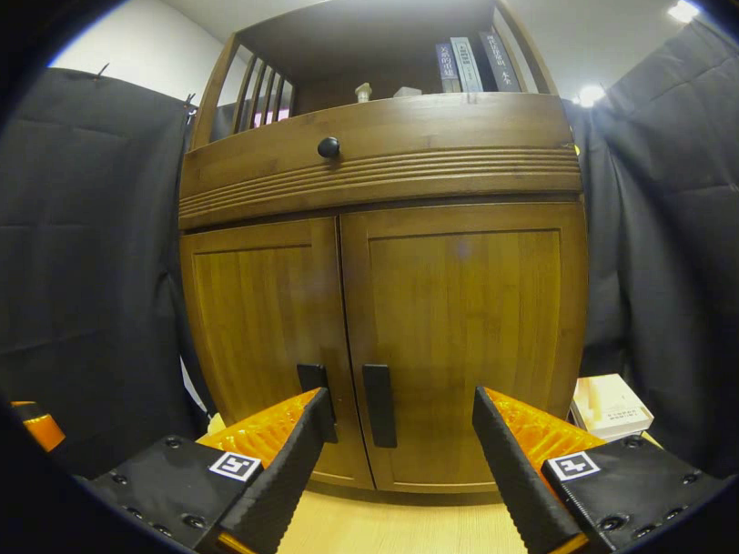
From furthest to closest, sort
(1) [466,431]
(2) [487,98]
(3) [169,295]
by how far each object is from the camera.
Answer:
(3) [169,295], (1) [466,431], (2) [487,98]

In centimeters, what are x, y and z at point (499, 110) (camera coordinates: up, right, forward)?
(21.5, 14.1, 25.6)

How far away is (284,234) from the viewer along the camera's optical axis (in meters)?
0.338

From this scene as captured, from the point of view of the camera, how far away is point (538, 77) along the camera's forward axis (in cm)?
25.4

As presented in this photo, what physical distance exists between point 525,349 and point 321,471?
0.416 meters

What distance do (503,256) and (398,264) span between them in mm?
112

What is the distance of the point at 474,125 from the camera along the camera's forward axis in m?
0.266

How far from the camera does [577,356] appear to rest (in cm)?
25.9

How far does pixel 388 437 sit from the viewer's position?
0.317 metres

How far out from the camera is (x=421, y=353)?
0.315 m

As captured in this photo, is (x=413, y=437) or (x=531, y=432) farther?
(x=413, y=437)

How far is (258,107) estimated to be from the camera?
0.600 meters

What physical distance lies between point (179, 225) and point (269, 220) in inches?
6.81

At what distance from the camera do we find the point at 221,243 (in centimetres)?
36.3

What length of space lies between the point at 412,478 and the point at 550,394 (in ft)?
0.875

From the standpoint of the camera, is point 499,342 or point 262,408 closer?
point 499,342

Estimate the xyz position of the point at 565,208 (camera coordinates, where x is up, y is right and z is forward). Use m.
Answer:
(0.081, 0.202, 0.246)

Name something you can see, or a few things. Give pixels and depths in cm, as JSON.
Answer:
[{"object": "brown wooden shoe cabinet", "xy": [383, 298], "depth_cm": 31.9}, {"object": "round black knob", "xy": [329, 147], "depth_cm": 29.5}, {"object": "white box", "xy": [611, 405], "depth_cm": 42.1}]
